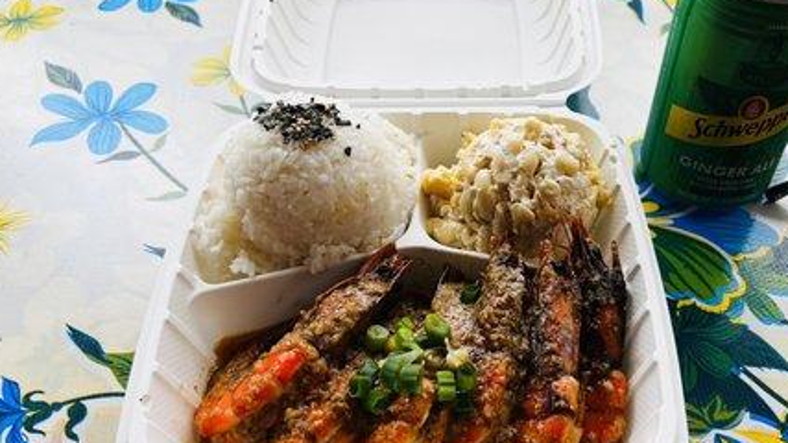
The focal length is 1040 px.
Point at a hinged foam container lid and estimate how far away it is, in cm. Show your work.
Location: (419, 8)
Opposite edges: (242, 8), (593, 4)
Apparent size = √((593 - 242)² + (8 - 4)²) = 351 px
Actual size ≈ 19.0 cm
Depth = focal length · actual size / apparent size = 1040 · 19.0 / 351 = 56.3 cm
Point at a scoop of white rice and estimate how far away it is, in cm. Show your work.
Location: (303, 198)
Opposite edges: (192, 237), (414, 159)
Apparent size = √((414 - 192)² + (237 - 159)²) = 235 px
Actual size ≈ 9.7 cm
Depth = focal length · actual size / apparent size = 1040 · 9.7 / 235 = 42.9 cm
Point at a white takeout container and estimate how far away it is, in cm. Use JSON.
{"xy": [434, 82], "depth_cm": 51.3}
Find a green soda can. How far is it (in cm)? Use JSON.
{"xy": [740, 59], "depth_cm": 41.5}
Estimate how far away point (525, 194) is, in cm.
43.4
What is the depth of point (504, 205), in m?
0.434
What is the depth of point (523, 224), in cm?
43.4
